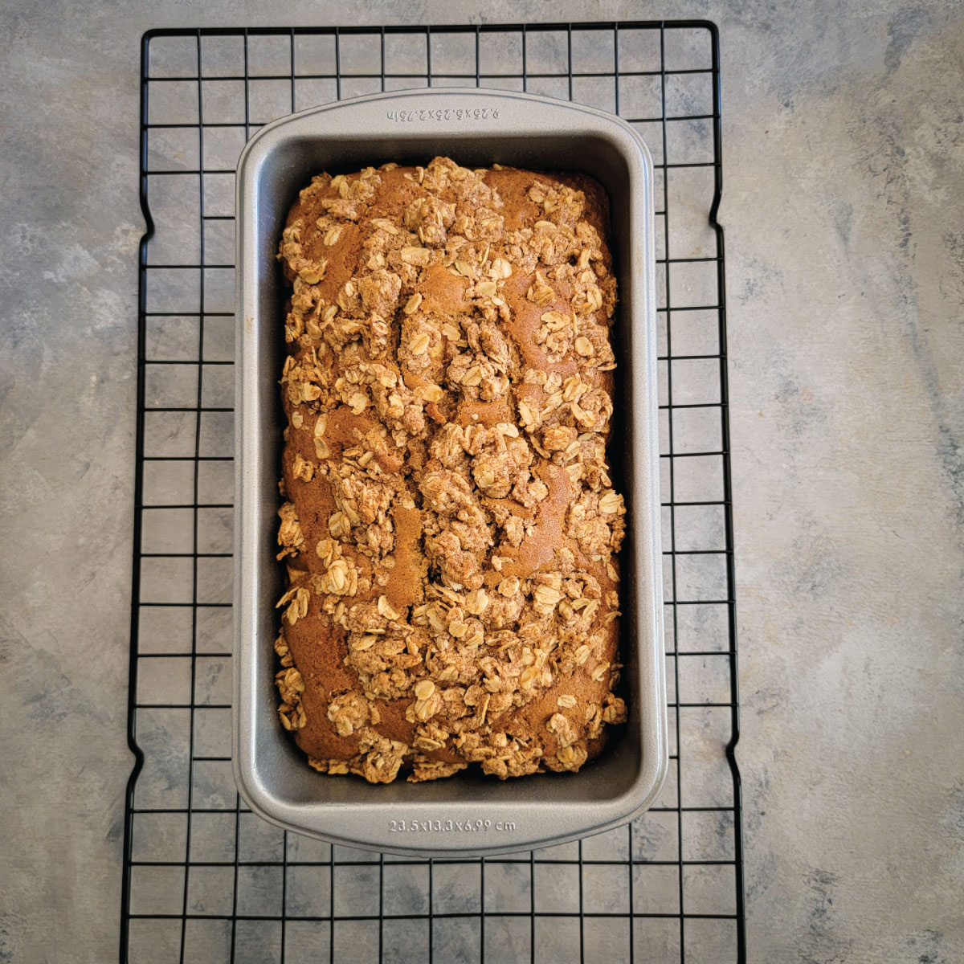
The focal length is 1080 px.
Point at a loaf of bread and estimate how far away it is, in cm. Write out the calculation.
Location: (449, 475)
Endpoints: (449, 162), (449, 774)
Size in the image = 774 - 162 = 612 px
Real size: about 21.4 cm
Distance from the camera = focal length * real size / size in the image = 1080 * 21.4 / 612 = 37.8 cm
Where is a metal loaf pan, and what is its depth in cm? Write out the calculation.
Location: (632, 476)
Endpoints: (435, 88), (453, 852)
Size in the image = sqrt((453 - 435)^2 + (852 - 88)^2) = 764 px
Real size: about 26.9 cm
Distance from the camera = focal length * real size / size in the image = 1080 * 26.9 / 764 = 38.0 cm
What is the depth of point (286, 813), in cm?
36.5
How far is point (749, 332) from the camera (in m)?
0.46
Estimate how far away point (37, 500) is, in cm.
45.9
